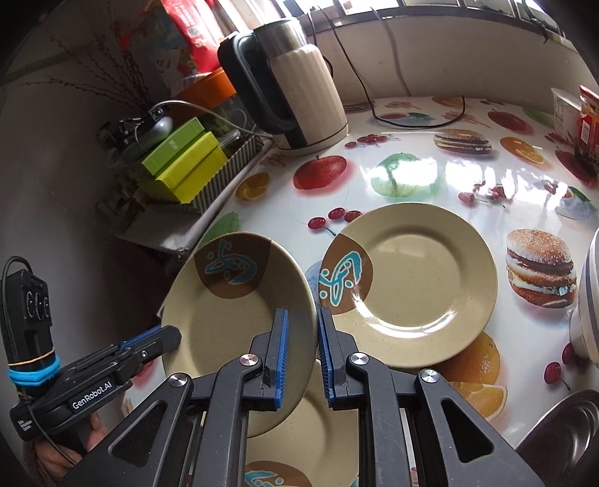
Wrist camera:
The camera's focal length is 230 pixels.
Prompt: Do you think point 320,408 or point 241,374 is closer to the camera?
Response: Point 241,374

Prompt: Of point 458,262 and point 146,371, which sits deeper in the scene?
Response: Point 146,371

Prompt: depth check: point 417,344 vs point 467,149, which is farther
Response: Point 467,149

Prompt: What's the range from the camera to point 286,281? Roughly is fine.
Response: 14 cm

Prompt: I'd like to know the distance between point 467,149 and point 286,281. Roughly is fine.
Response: 30 cm

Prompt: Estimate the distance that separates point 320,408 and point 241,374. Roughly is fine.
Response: 11 cm

